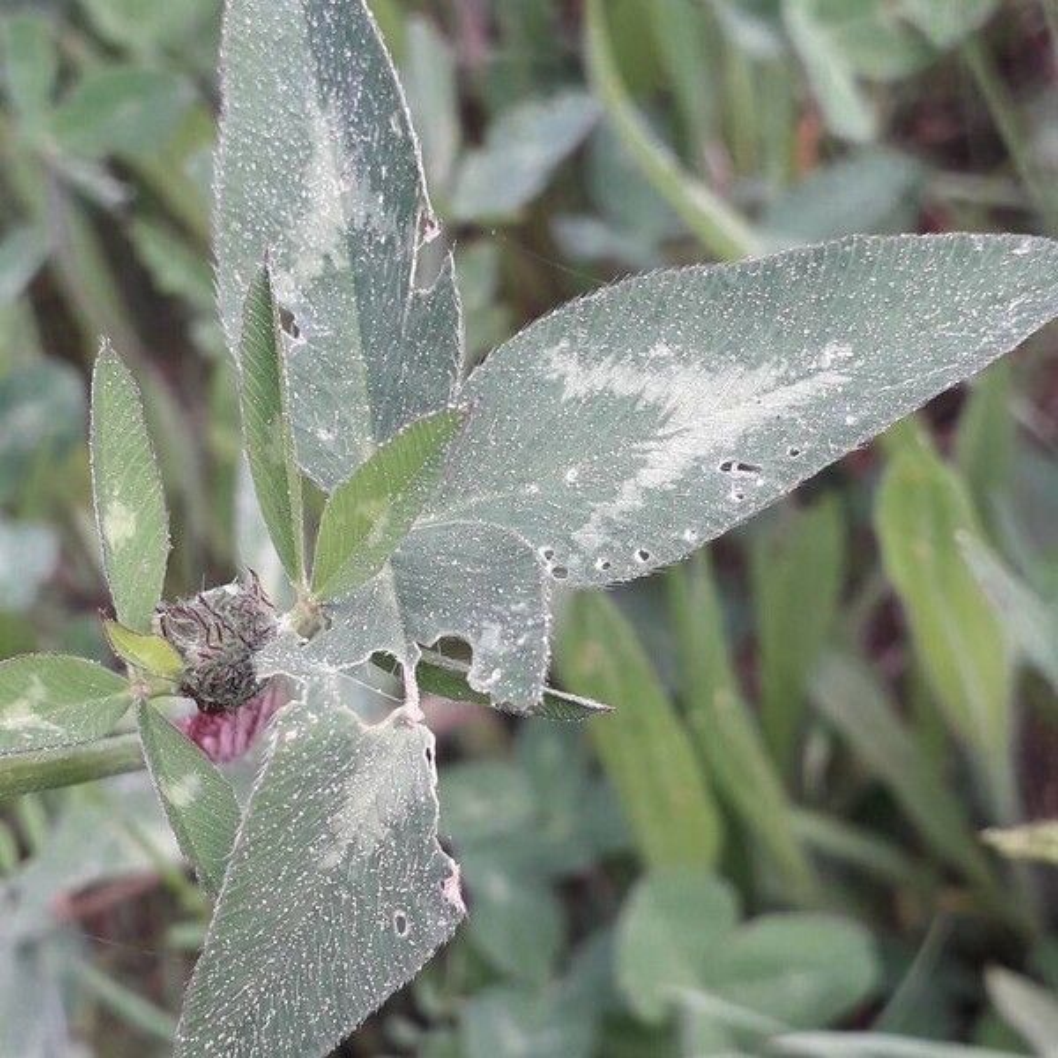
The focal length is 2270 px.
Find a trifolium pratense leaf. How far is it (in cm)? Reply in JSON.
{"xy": [270, 425], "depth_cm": 14.1}
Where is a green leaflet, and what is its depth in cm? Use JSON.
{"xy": [325, 886], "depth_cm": 13.5}
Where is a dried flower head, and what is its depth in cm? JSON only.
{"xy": [219, 640], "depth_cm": 14.2}
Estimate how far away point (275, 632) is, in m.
0.142
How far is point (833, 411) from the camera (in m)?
0.144
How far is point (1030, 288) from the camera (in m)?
0.143
